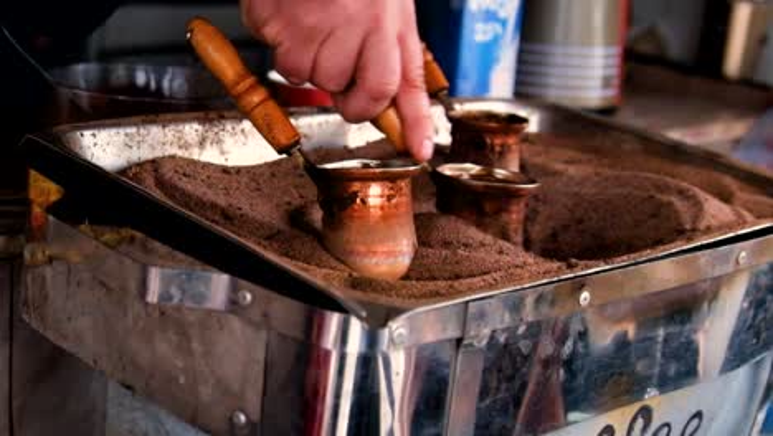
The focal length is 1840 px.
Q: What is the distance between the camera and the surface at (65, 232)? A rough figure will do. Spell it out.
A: one thousand sixty millimetres
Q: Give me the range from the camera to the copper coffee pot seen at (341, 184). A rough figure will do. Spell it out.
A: one thousand seventy-eight millimetres
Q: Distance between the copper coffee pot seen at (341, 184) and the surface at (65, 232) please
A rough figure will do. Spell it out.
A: one hundred sixty-two millimetres
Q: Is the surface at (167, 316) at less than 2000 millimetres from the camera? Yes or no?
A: yes
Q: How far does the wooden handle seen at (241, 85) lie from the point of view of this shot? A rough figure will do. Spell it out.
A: one thousand one hundred sixteen millimetres
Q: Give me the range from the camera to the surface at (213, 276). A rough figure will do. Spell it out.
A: nine hundred eighty millimetres
